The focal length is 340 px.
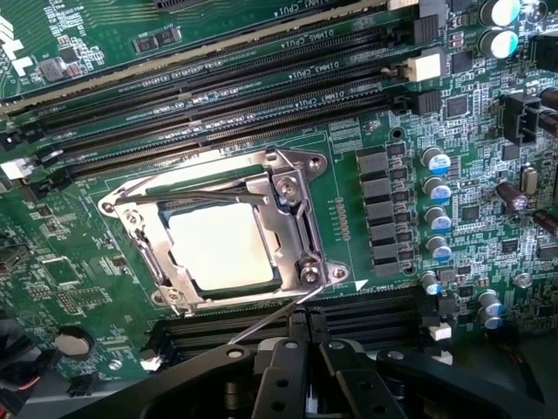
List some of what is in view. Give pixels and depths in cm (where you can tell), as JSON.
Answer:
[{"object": "motherboard", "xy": [79, 271], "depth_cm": 17.7}, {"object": "silvery load plate", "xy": [289, 195], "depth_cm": 13.9}, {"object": "thin wire lever", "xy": [270, 319]}, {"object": "cpu", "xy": [219, 246], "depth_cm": 15.2}]

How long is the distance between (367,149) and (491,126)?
0.148 feet

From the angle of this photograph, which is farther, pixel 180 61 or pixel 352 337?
pixel 352 337

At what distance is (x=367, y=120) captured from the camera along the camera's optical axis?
12.7cm

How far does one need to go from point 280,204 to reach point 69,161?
0.296 feet

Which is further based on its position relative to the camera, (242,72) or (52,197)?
(52,197)

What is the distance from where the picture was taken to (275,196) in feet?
0.460

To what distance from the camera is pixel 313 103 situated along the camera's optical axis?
0.126 metres

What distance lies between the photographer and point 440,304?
0.162 m

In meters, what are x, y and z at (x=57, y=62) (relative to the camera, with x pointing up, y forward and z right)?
(0.055, 0.125, -0.081)

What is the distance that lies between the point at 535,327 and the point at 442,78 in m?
0.141

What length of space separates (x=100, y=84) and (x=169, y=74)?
0.084ft

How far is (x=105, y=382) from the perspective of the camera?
223 mm

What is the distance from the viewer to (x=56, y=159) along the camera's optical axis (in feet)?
0.450

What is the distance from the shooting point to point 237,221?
0.475 feet

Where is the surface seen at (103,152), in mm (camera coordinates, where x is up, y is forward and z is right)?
(25, 140, -72)

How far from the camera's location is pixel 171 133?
5.27 inches
